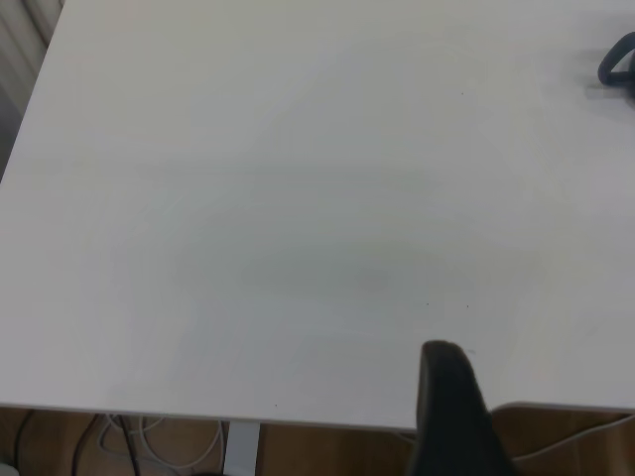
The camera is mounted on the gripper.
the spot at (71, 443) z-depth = 121.3 centimeters
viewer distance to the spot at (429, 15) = 63.0 centimeters
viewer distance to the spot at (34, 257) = 52.1 centimeters
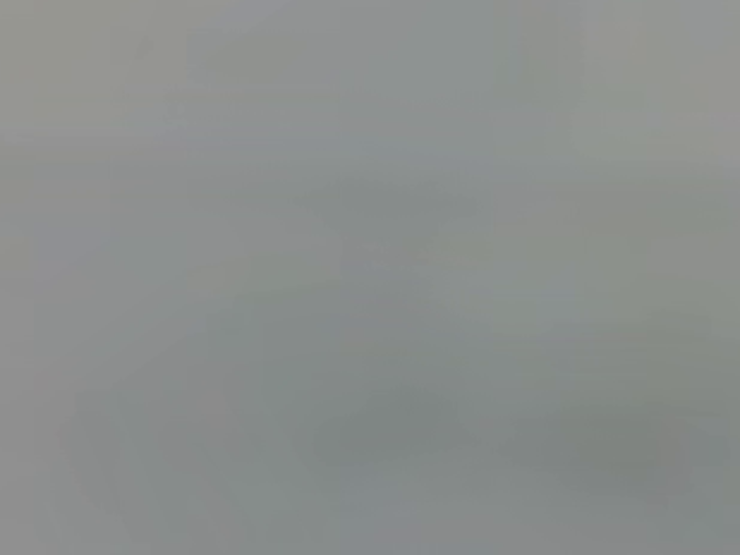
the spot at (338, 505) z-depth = 49.4 centimeters
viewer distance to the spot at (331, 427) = 50.9 centimeters
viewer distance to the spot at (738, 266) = 52.1 centimeters
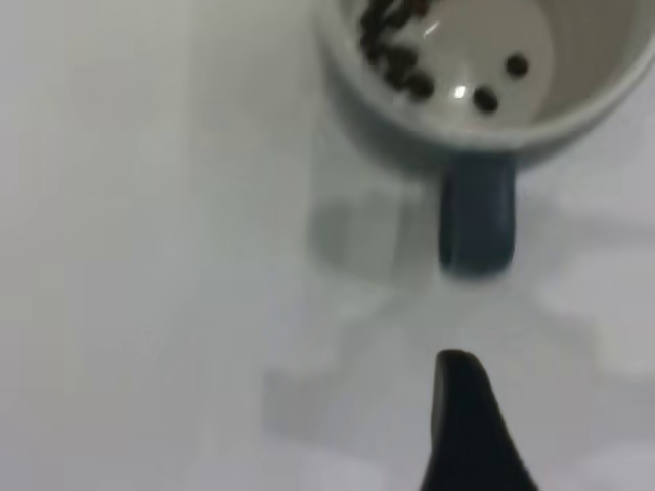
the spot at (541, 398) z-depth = 24.7 centimeters
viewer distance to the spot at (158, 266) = 26.8 centimeters
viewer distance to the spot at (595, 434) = 24.5 centimeters
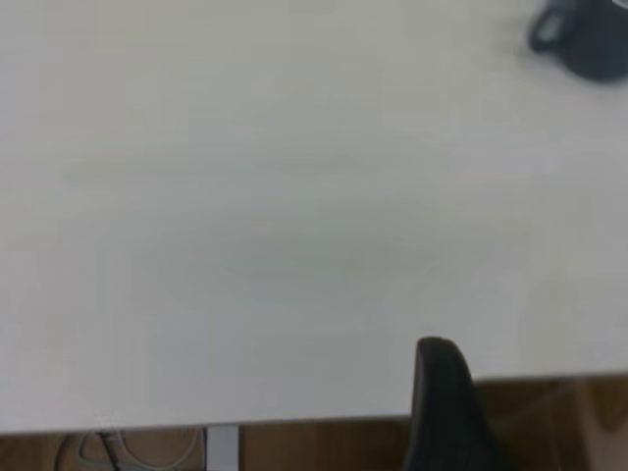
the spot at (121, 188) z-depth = 53.5 centimeters
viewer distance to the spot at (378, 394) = 45.4 centimeters
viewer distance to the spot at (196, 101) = 57.3 centimeters
